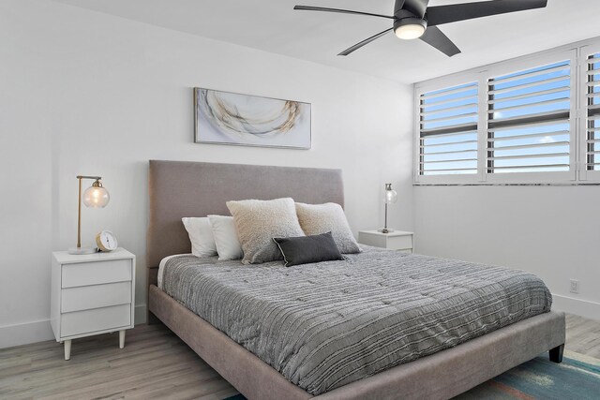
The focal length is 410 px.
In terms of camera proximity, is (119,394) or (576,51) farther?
(576,51)

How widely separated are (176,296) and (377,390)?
5.42 ft

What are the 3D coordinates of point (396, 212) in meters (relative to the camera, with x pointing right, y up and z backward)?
(1.17, -0.15, -4.95)

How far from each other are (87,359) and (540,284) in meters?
2.89

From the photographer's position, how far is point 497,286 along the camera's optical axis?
229cm

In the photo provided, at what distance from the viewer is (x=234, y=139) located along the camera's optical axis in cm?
367

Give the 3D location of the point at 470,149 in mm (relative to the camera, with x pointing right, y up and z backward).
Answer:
(1871, 557, -4461)

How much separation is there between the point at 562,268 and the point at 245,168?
303 cm

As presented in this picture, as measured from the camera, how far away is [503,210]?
4.13 metres

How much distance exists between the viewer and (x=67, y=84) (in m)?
2.97

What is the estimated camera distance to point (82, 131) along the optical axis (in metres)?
3.03

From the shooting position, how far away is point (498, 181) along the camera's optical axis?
419cm

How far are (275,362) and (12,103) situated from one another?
2547 mm

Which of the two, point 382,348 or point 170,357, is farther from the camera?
point 170,357

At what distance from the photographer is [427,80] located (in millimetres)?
4875

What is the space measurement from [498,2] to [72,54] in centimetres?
287

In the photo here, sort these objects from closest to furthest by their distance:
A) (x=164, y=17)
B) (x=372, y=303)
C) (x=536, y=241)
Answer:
(x=372, y=303) → (x=164, y=17) → (x=536, y=241)

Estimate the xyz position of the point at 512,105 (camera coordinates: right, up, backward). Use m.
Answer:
(2.13, 0.95, -4.07)

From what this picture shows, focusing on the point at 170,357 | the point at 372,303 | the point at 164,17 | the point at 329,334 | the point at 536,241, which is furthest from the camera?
the point at 536,241

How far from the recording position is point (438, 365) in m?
1.78

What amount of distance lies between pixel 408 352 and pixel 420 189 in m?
3.52

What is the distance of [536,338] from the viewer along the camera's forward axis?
2324 mm

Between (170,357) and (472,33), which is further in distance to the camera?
(472,33)
